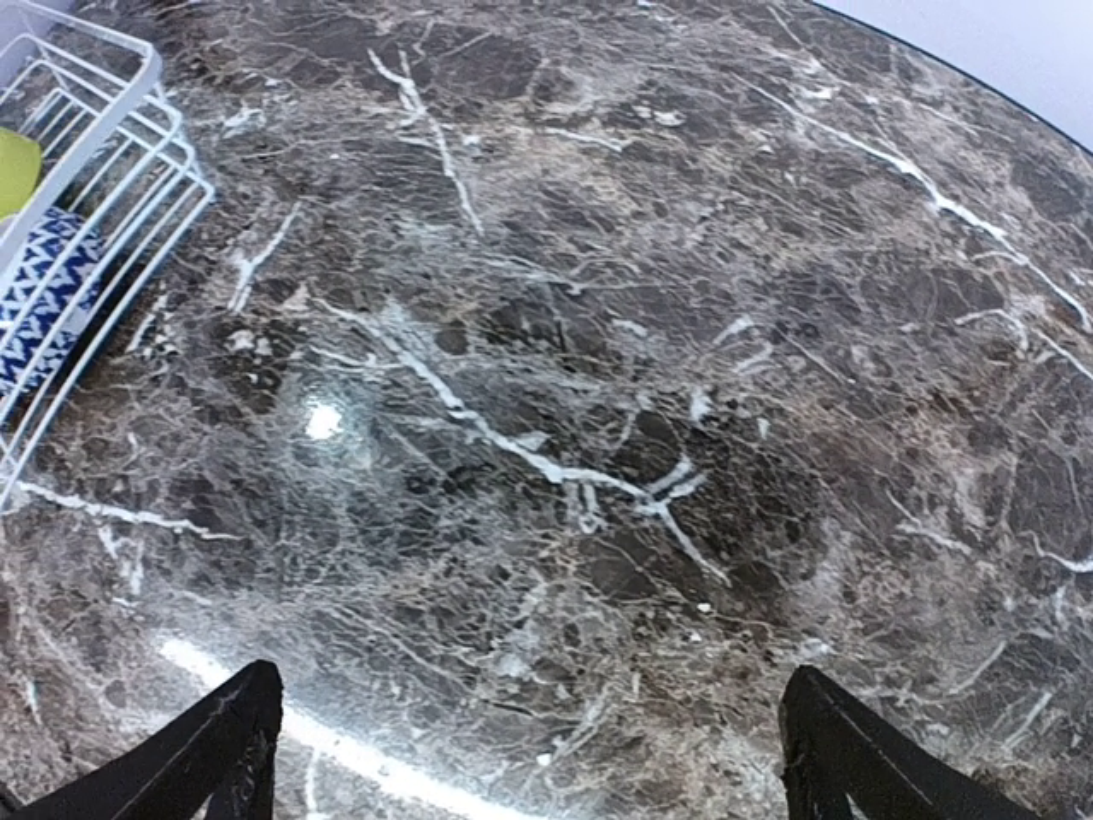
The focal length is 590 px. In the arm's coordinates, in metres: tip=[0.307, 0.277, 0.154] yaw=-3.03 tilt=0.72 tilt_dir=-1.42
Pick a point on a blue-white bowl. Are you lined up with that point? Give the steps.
Blue-white bowl: at (55, 231)
Spot straight below the gripper: (546, 630)
Gap right in the picture ~ -0.256 m
Gap up in the picture ~ 0.181 m
Picture right, in the arm's axes = (cos(yaw), sin(yaw)) = (cos(-3.03), sin(-3.03)) = (-0.994, -0.111)
Picture up, in the arm's axes = (-sin(yaw), cos(yaw)) = (0.111, -0.994)
Move = gap right * picture right + gap up * picture up = -0.256 * (-0.994, -0.111) + 0.181 * (0.111, -0.994) = (0.275, -0.151) m
Target = tip + move = (0.307, 0.277) + (0.275, -0.151) = (0.582, 0.126) m
Length of the move = sqrt(0.275**2 + (-0.151)**2) = 0.314 m
Lined up (within 0.02 m)? 0.314 >= 0.02, so no
